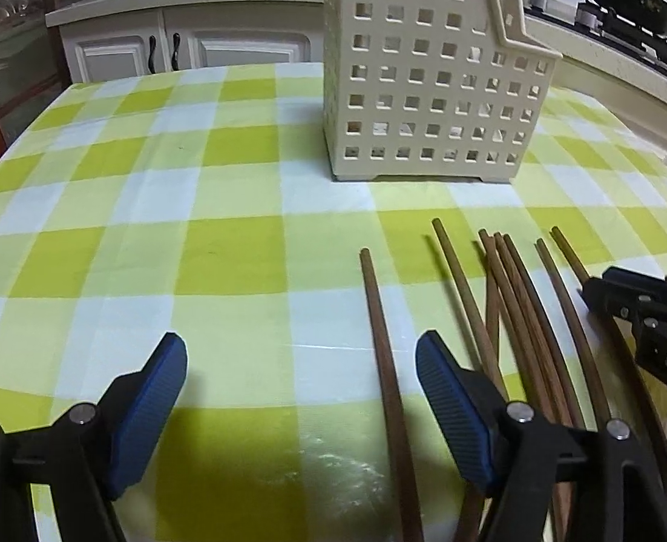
Determine whether the point at [258, 108] is positioned farther from the camera than the point at [470, 514].
yes
whats closer to the camera the point at [510, 433] or the point at [394, 430]
Answer in a sentence.
Between the point at [394, 430] and the point at [510, 433], the nearer to the camera turns out to be the point at [510, 433].
How distant is the point at [510, 433] from the point at [454, 367]? Answer in a sentence.
The vector from the point at [454, 367] to the point at [510, 433] has a length of 2.8 cm.
What's the distance between the point at [474, 298] and the point at [483, 361]? Answer in a sentence.
The Euclidean distance from the point at [474, 298] to the point at [483, 361] measures 3.6 cm.
The point at [483, 361] vs the point at [454, 367]: is the first one farther from the camera?
yes
how far away is the point at [474, 298] from the camera in this shot
Answer in a sentence.
Relative to the camera, the point at [474, 298] sits at a depth of 18.1 cm.
how far is it the point at [258, 108] to the point at [394, 430]
Answer in a sentence.
In the real scene, the point at [258, 108] and the point at [394, 430] are separated by 28.7 cm, point to point.
